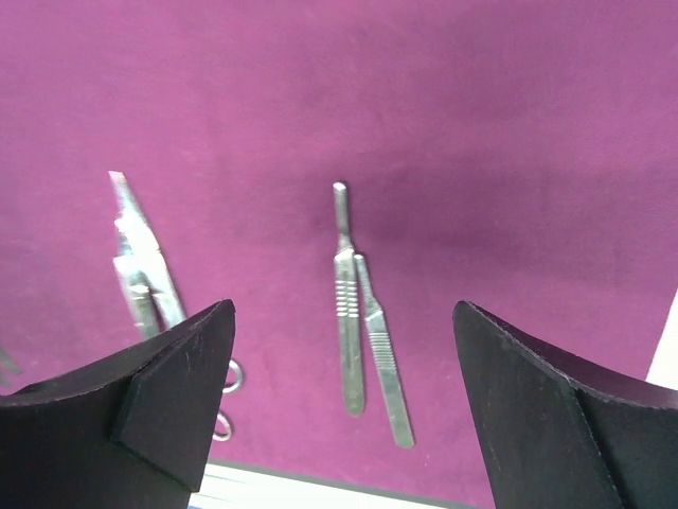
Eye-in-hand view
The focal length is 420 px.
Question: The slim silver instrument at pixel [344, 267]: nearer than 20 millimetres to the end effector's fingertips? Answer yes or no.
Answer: no

